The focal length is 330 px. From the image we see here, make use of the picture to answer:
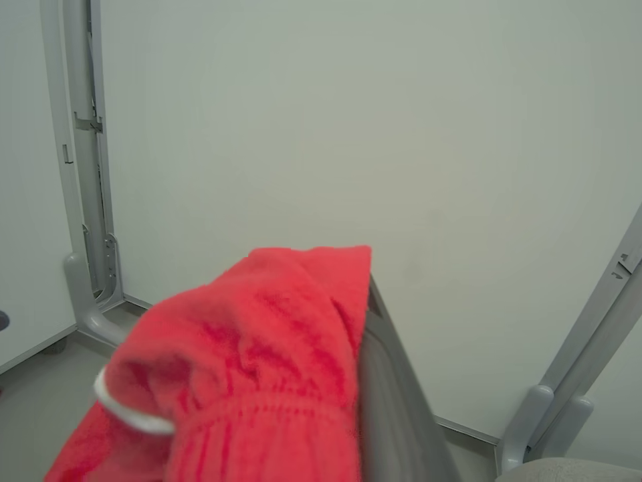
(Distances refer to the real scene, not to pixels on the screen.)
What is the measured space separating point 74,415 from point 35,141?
518 millimetres

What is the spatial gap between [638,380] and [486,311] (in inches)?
10.79

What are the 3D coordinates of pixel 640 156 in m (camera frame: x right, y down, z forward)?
(0.443, -0.117, 0.424)

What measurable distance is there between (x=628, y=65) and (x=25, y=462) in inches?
43.43

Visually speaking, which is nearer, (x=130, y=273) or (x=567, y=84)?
(x=567, y=84)

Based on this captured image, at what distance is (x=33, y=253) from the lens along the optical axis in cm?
61.3

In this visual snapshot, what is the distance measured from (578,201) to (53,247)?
0.923 meters

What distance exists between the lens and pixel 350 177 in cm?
57.1

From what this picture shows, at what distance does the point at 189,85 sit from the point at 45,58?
227 millimetres

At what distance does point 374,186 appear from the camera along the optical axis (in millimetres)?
562

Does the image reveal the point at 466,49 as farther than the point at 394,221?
No

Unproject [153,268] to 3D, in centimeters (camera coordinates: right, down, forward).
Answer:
(-40.3, 6.6, 80.3)

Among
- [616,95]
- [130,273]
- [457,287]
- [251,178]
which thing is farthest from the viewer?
[130,273]

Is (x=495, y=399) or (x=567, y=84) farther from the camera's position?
(x=495, y=399)

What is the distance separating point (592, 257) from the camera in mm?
486

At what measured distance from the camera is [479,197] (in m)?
0.512

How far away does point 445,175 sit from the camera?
519 millimetres

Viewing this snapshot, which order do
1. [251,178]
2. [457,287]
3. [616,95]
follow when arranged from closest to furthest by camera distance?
[616,95] < [457,287] < [251,178]

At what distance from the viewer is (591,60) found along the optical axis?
0.405 m

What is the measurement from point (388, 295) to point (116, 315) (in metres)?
0.714

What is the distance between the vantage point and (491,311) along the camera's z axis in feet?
1.849

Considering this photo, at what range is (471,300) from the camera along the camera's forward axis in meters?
0.571

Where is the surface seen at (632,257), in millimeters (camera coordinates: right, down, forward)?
(473, 25, 469)
